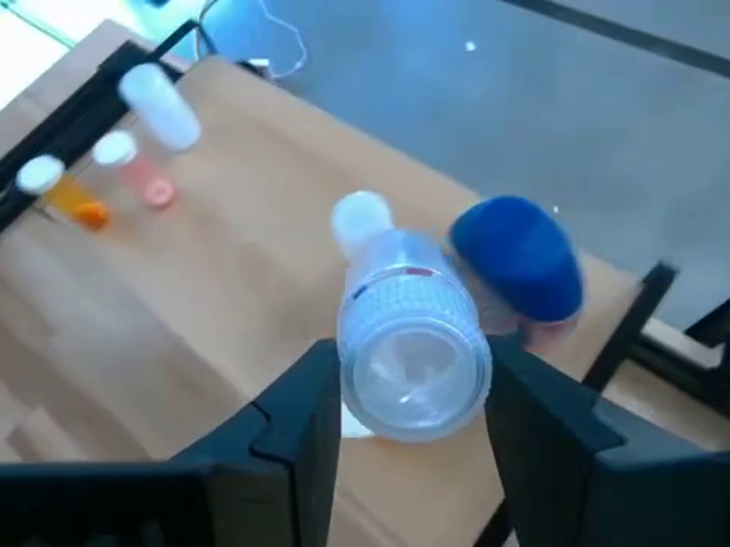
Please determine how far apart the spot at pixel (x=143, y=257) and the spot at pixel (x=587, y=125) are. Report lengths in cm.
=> approx. 151.1 cm
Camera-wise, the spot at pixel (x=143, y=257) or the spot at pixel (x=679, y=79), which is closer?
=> the spot at pixel (x=143, y=257)
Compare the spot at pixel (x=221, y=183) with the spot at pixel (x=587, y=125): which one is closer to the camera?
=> the spot at pixel (x=221, y=183)
